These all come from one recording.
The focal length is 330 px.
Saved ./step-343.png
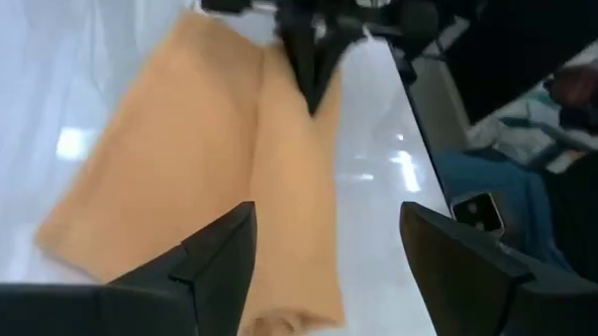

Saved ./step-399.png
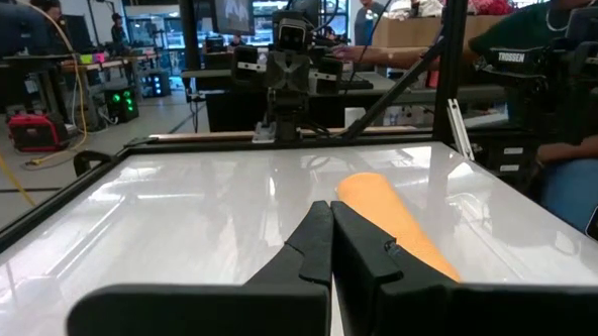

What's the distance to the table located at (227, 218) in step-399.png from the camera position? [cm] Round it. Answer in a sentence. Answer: I'd say 51 cm.
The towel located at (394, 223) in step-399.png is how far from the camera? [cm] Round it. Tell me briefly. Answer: Roughly 39 cm.
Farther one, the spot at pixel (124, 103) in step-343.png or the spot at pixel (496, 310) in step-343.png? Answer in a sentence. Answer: I think the spot at pixel (124, 103) in step-343.png.
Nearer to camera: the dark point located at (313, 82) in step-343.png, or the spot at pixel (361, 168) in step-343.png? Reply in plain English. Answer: The dark point located at (313, 82) in step-343.png, by the look of it.
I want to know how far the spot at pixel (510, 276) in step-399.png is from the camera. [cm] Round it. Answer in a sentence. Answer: I'd say 36 cm.
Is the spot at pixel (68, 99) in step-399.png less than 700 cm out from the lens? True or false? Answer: true
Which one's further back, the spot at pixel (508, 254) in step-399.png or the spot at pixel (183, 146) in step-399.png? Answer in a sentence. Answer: The farther one is the spot at pixel (183, 146) in step-399.png.
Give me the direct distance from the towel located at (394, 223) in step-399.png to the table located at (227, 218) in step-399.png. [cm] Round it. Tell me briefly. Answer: Around 25 cm.
